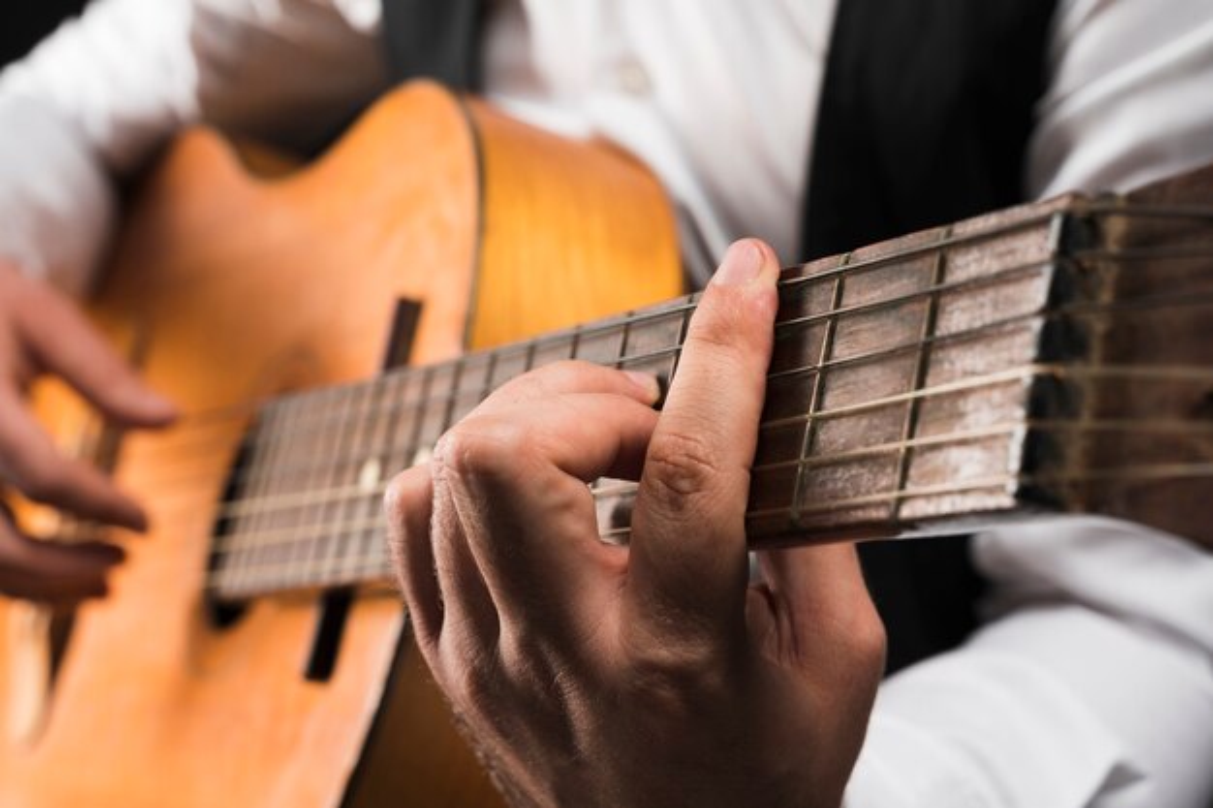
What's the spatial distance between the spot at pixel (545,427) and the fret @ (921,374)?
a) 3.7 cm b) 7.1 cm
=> b
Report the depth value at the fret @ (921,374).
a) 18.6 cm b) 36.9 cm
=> b
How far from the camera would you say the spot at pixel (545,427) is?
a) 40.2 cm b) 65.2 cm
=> a
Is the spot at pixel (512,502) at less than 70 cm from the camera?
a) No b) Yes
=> b
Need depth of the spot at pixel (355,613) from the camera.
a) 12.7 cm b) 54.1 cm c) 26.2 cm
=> b
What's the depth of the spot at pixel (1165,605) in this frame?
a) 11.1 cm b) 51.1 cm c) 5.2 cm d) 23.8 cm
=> b
